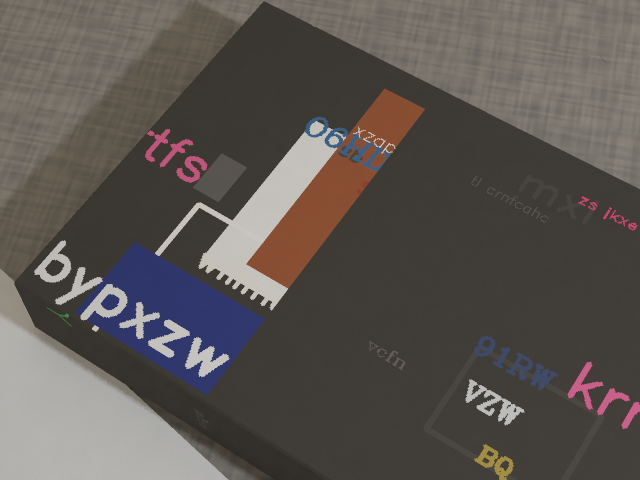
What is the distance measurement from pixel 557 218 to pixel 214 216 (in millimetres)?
117

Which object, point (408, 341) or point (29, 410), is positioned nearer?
point (408, 341)

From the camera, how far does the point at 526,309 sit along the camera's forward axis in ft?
1.33

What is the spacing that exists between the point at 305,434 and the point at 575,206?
0.405 feet

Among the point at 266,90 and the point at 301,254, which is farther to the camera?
the point at 266,90

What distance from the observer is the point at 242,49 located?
0.46 meters

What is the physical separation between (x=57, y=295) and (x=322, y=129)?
110 mm

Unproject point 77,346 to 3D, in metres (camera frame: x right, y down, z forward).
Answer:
(-0.084, 0.037, 0.429)

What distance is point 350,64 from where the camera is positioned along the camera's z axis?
1.503ft

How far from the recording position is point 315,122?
44.5 centimetres

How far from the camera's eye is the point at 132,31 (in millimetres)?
513

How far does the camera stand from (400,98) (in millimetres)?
450

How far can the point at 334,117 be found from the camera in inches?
17.56

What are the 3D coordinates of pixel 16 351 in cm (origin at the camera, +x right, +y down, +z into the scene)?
(-10.7, 3.9, 43.8)

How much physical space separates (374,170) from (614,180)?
8.3 centimetres

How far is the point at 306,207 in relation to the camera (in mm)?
427

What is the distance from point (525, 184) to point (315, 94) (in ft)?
0.27

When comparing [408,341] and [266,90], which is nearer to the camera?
[408,341]

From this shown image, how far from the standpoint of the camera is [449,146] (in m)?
0.44

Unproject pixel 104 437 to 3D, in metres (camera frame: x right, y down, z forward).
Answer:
(-0.073, 0.067, 0.421)

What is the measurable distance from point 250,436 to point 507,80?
7.52 inches
